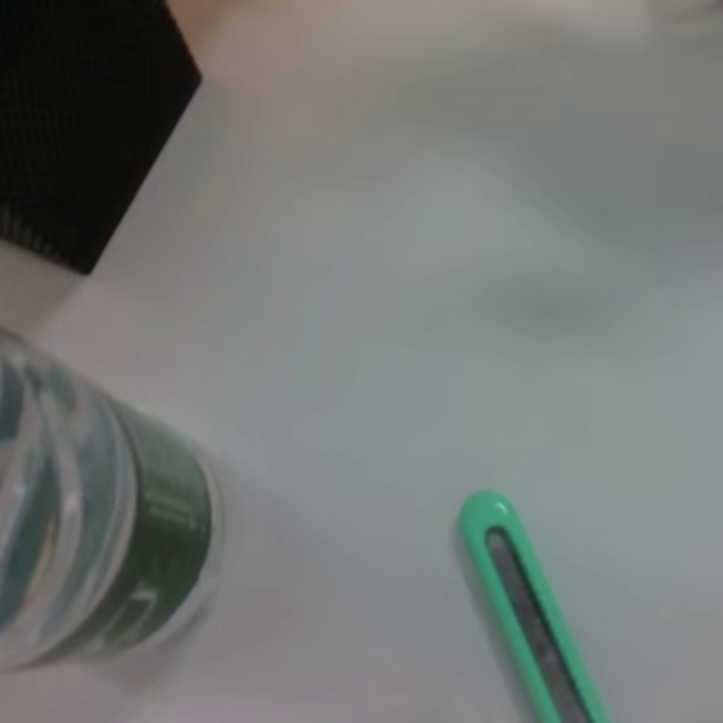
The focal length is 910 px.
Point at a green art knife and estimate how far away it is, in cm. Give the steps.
Pixel: (530, 618)
Endpoints: (499, 627), (556, 601)
Apparent size = √((556 − 499)² + (627 − 601)²) = 63 px
True size ≈ 1.6 cm
Distance from the camera = focal length × true size / apparent size = 910 × 1.6 / 63 = 23.1 cm
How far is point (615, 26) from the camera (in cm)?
28.5
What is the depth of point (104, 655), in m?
0.201
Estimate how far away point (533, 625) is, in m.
0.235
